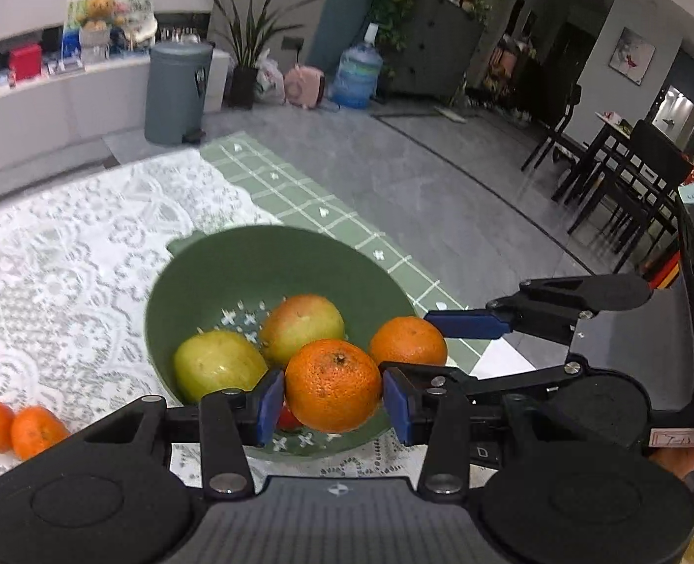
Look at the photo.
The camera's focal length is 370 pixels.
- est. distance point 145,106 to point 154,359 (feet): 4.8
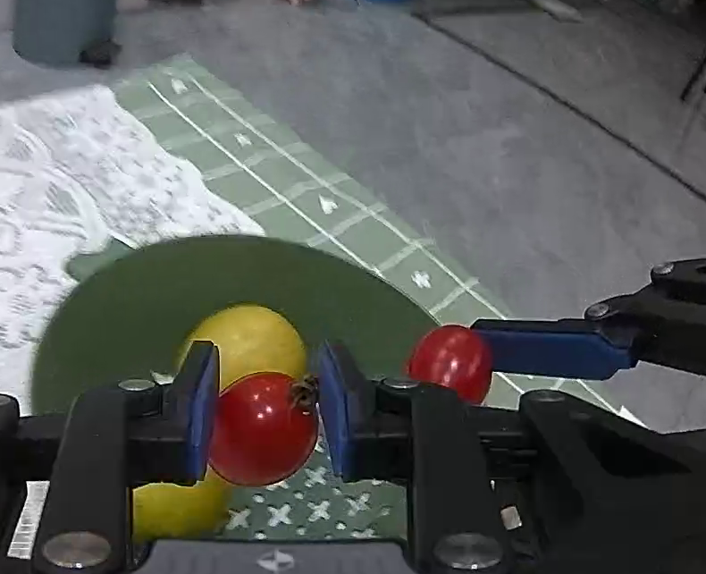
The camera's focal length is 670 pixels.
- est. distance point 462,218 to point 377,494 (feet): 3.5
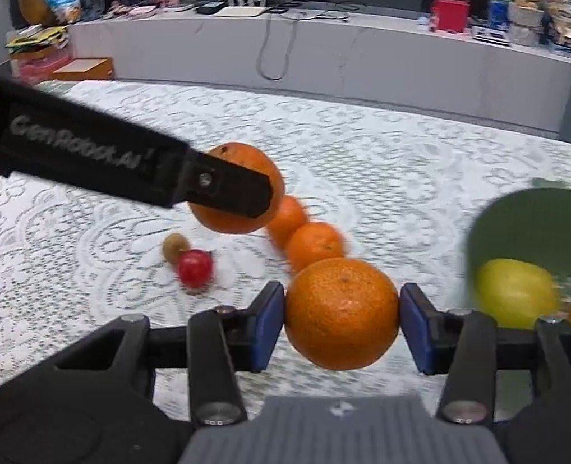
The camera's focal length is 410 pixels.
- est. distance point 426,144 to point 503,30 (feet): 4.5
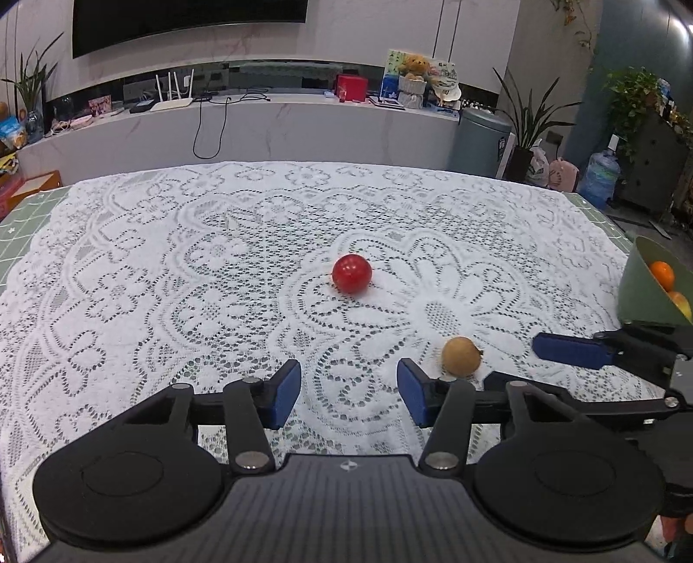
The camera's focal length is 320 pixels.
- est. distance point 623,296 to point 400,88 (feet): 5.2
